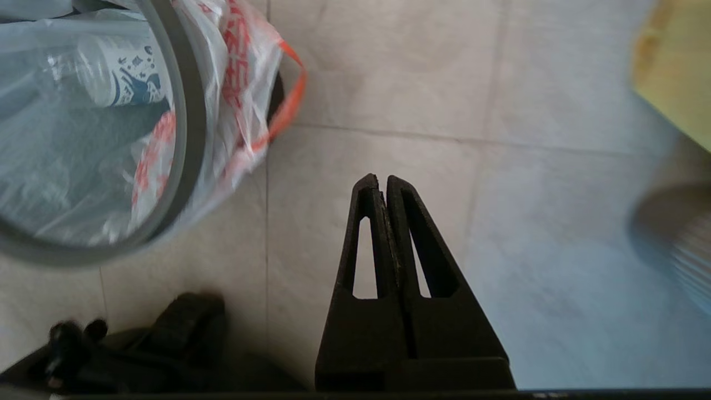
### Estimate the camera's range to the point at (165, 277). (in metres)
Approximately 0.599 metres.

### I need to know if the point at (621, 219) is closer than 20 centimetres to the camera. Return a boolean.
False

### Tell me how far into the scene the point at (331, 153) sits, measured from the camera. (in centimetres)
50.4 centimetres, roughly.

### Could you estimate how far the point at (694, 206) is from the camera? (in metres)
The depth is 0.391 metres.

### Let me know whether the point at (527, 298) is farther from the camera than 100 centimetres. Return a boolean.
False

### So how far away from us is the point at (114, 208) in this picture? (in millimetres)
About 338 millimetres.

